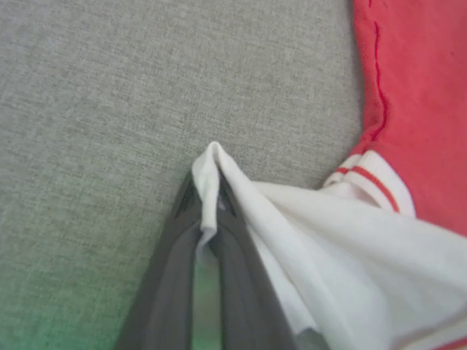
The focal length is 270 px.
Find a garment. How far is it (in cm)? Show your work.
Location: (384, 316)
Endpoints: (330, 345), (385, 210)
Size in the image = √((385 − 330)² + (345 − 210)²) = 146 px
Real size ≈ 4.8 cm
Distance = focal length × real size ÷ size in the image = 270 × 4.8 ÷ 146 = 8.9 cm
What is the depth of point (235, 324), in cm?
5.6
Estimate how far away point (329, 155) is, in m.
0.10
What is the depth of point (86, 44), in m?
0.10
